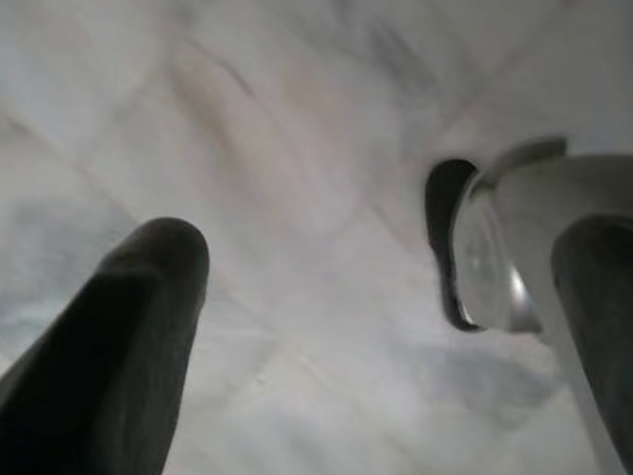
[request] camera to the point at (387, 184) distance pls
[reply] approx. 22.6 inches
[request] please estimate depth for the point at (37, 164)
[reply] approx. 23.9 inches
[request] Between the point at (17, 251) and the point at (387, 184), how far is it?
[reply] approx. 16.8 inches
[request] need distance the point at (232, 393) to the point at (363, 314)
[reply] approx. 7.1 inches
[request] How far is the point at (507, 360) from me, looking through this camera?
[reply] approx. 23.4 inches
